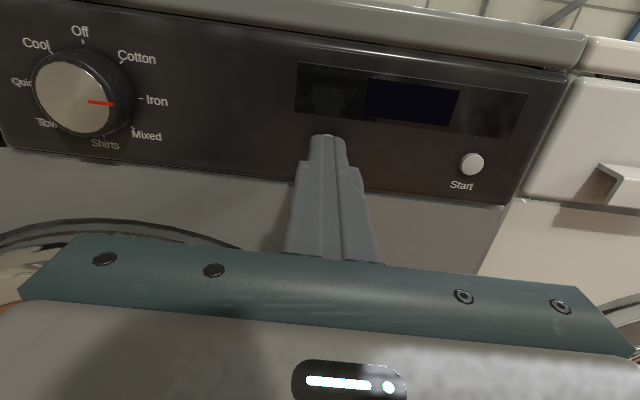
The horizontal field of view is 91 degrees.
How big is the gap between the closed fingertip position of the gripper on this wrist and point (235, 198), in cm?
8.8

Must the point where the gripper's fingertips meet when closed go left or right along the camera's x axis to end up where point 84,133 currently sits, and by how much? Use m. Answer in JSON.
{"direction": "left", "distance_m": 0.152}

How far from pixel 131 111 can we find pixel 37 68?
4.9 cm

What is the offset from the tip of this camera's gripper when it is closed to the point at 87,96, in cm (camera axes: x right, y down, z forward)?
(-14.2, -3.1, -1.8)

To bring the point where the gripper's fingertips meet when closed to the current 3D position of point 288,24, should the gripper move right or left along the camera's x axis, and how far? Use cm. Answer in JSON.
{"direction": "left", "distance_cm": 2.2}

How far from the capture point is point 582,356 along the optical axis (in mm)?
65

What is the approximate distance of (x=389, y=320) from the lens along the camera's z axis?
6.6cm

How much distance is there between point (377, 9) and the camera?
185 millimetres

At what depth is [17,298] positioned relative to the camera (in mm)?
242

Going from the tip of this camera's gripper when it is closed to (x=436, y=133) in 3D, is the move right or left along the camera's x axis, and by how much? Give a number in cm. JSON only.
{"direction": "right", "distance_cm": 7.7}

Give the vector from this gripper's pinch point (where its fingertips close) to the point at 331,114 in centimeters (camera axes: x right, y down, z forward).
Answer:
(0.4, -2.7, 0.6)

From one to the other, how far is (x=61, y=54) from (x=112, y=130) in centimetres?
4.7

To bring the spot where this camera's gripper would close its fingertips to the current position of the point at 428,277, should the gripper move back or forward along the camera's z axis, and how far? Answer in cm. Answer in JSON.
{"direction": "back", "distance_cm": 12.6}

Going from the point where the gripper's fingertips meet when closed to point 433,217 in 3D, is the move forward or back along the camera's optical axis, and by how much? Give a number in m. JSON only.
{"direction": "forward", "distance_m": 0.052}

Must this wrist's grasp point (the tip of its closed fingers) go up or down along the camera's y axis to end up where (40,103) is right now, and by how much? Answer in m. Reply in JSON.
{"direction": "up", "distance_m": 0.028}

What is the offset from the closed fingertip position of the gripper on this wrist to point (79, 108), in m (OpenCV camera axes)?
(-0.149, -0.025, -0.014)

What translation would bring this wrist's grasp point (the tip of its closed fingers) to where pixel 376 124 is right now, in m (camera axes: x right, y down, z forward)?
(0.035, -0.021, 0.010)

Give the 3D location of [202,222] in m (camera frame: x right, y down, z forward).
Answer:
(-0.097, 0.019, 0.263)

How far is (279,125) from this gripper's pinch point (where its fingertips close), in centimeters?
3.9

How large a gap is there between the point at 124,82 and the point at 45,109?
48mm
